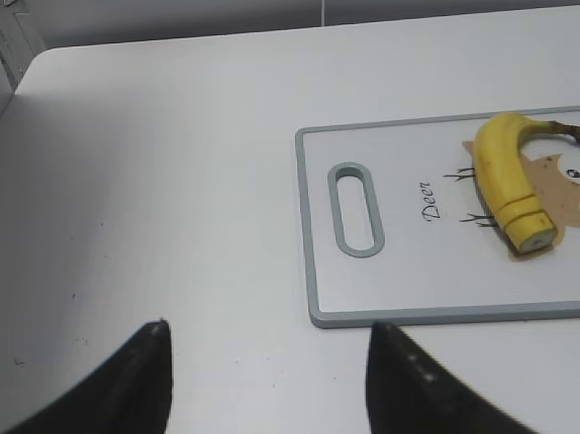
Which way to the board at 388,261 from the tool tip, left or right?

Right

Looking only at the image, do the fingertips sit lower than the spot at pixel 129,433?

No

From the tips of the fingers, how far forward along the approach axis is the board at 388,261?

~10.5 in

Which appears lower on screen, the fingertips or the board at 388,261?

The fingertips

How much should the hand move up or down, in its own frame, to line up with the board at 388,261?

Down by 3.8 in

